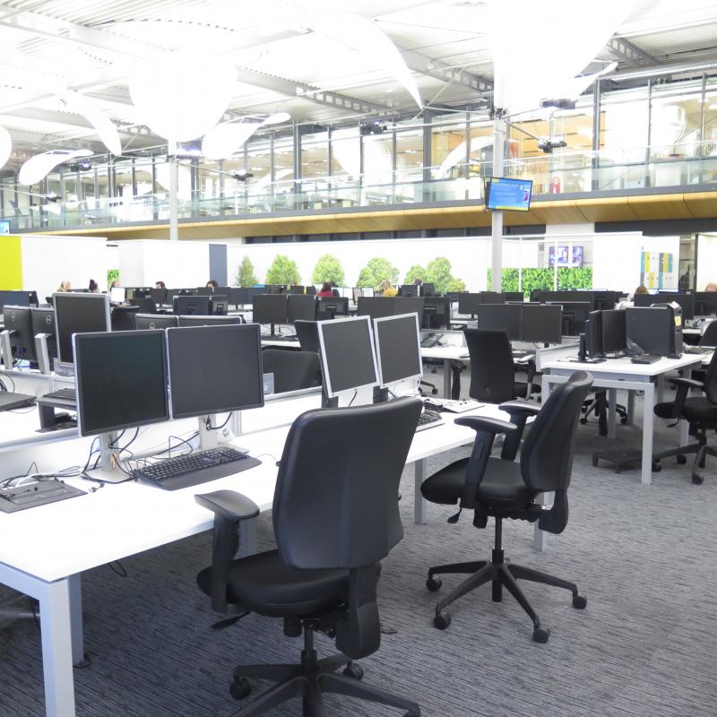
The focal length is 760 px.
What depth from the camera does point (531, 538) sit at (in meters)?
4.60

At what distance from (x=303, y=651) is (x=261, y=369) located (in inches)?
50.2

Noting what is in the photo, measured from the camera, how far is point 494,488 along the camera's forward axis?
3480 mm

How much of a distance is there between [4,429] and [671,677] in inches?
122

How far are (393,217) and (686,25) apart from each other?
8.90 m

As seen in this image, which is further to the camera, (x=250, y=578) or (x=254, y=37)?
(x=254, y=37)

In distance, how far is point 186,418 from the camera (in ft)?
12.0

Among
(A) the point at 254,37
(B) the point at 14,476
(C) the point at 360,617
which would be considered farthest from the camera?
(A) the point at 254,37

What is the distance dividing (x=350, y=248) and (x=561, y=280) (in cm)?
616

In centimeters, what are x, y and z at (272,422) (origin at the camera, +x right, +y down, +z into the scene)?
(-46, 34, 404)

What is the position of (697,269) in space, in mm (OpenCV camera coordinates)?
(8250, -2169, 18531)

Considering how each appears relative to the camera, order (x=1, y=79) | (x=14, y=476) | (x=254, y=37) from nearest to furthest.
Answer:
(x=14, y=476)
(x=254, y=37)
(x=1, y=79)

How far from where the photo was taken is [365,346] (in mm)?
4125

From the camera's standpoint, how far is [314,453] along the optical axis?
2.25 meters

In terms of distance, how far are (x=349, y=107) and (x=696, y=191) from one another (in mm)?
10223

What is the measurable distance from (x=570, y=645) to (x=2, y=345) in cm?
417

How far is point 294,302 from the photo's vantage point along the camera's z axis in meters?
10.1

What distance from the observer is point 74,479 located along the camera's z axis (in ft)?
10.1

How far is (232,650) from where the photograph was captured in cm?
324

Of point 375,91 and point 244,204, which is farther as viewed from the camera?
point 244,204

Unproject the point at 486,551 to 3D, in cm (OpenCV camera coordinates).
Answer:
(73, 110, 434)

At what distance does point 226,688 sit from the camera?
116 inches

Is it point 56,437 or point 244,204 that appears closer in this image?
point 56,437
